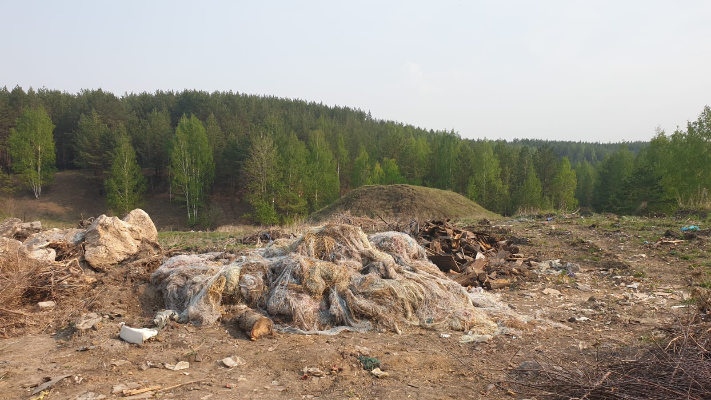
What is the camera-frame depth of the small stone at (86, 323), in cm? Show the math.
Edges: (76, 329), (97, 313)
Physical span parallel to the image plane ≈ 33.0 cm
Span in pixels = √((97 - 76)² + (329 - 313)²) = 26 px
Focal length ≈ 390 px
Distance = focal length × physical span / span in pixels = 390 × 33.0 / 26 = 495.0 cm
